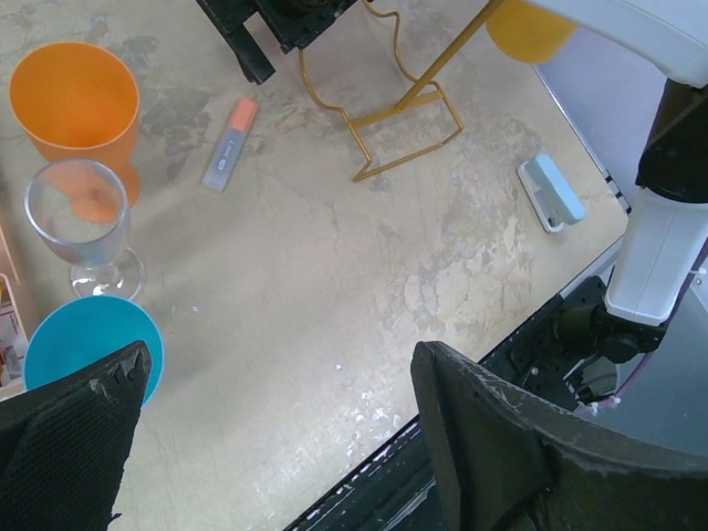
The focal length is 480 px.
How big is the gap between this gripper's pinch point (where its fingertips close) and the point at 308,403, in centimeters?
37.0

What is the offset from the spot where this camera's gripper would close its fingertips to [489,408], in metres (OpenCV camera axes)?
(0.048, 0.004, -0.045)

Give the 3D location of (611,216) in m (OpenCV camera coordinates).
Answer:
(0.384, -0.074, 0.744)

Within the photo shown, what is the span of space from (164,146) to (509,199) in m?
0.453

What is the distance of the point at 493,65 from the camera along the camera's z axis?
720mm

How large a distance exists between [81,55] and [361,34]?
400 millimetres

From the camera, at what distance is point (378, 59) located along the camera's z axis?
638 mm

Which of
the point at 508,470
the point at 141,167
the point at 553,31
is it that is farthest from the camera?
the point at 141,167

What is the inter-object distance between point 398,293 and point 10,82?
0.421 metres

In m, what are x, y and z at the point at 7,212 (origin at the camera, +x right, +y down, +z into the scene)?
(-0.328, -0.050, 0.421)

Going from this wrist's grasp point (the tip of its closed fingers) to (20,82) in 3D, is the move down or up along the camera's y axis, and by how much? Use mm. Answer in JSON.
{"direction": "up", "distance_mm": 152}

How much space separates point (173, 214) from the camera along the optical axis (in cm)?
48.4

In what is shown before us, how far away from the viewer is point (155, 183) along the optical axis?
0.484 metres

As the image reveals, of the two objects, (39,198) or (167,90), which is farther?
(167,90)

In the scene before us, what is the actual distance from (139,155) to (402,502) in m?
0.460

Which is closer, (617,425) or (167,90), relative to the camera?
(167,90)

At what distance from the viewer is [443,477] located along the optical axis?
0.125 m

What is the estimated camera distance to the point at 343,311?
53.6cm

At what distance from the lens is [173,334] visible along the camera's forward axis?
0.457 metres

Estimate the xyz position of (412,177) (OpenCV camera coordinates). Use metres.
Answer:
(0.072, -0.112, 0.616)

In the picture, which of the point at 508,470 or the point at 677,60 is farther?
the point at 677,60

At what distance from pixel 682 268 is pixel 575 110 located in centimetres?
45.8

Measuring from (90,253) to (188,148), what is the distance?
263 millimetres

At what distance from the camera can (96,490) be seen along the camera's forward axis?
0.108 m

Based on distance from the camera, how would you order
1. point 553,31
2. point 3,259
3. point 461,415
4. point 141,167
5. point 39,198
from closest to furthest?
point 461,415 → point 39,198 → point 3,259 → point 553,31 → point 141,167

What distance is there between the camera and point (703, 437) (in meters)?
0.697

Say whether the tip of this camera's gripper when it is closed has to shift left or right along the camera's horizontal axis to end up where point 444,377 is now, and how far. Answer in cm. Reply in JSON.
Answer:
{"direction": "right", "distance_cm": 4.4}
